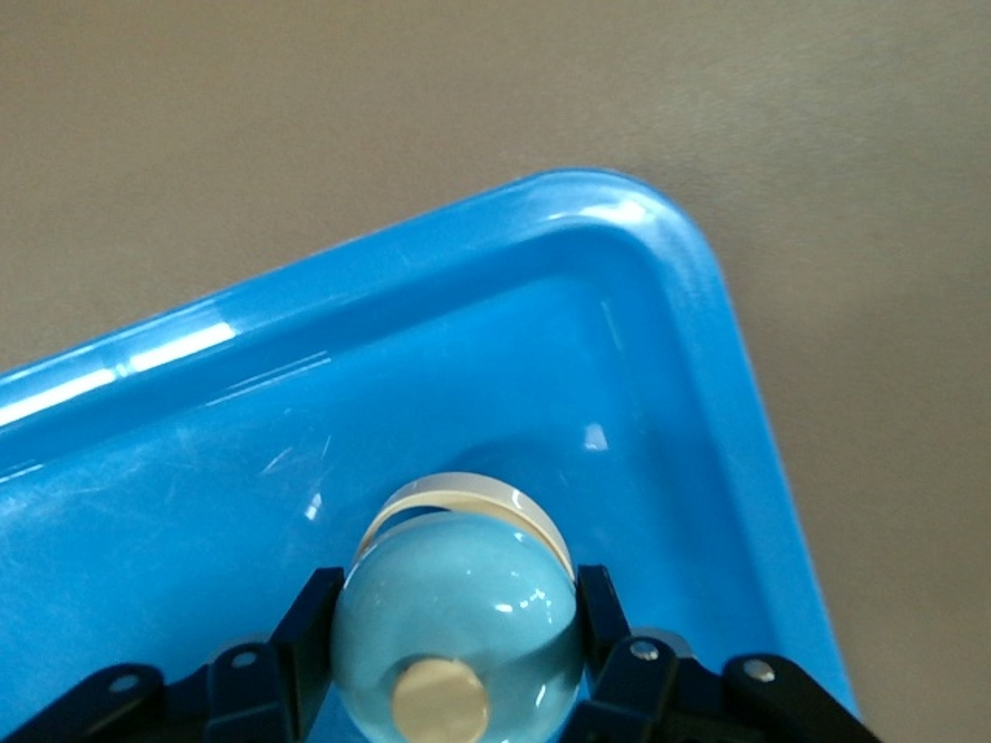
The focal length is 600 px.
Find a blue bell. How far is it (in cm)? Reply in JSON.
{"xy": [460, 621], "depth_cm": 11.7}
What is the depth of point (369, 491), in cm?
17.9
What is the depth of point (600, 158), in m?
0.171
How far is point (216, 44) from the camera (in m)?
0.166
